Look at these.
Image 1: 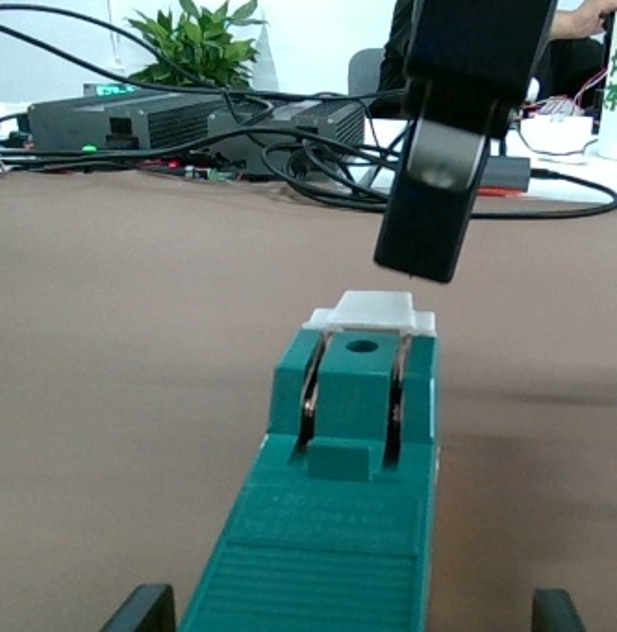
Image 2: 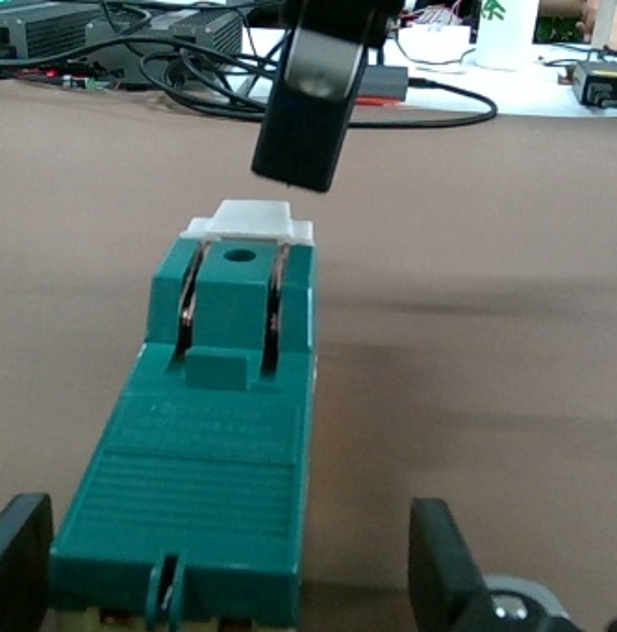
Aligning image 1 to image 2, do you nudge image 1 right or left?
left
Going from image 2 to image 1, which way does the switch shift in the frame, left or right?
right
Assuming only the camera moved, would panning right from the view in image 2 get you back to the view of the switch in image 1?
no
